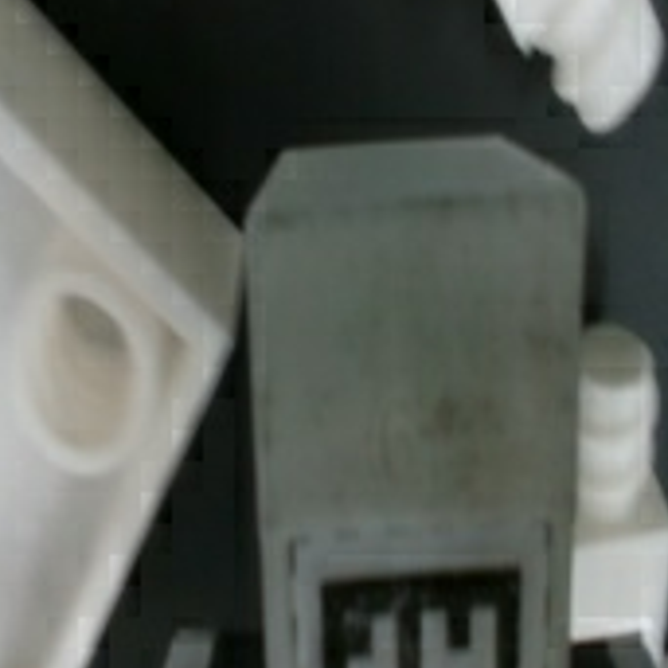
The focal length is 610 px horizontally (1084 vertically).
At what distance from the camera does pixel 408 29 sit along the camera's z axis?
0.510 ft

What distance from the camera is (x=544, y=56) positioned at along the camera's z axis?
0.158m

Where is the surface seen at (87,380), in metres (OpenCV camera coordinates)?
(-0.065, 0.007, 0.166)

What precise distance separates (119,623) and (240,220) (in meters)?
0.094

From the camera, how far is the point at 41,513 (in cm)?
19.5

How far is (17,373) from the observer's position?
0.154m

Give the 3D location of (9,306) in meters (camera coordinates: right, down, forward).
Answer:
(-0.089, -0.004, 0.176)

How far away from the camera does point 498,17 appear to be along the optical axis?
0.155m

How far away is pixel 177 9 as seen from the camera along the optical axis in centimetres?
15.4

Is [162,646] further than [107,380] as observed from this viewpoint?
Yes

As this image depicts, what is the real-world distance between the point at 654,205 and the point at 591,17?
56mm

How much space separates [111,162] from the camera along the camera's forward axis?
0.146m

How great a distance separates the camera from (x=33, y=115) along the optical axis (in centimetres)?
13.6

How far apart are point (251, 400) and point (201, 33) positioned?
0.062m

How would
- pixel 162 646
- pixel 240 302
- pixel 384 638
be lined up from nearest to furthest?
1. pixel 384 638
2. pixel 240 302
3. pixel 162 646

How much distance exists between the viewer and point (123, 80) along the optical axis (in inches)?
6.24

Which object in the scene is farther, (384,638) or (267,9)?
(267,9)

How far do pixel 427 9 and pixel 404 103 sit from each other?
0.015 meters

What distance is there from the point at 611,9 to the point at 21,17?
0.440 ft

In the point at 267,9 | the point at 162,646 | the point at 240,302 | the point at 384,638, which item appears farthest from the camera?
the point at 162,646

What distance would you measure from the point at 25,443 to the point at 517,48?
154mm

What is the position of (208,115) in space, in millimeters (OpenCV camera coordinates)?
(-32, -32, 161)

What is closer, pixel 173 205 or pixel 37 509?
pixel 173 205
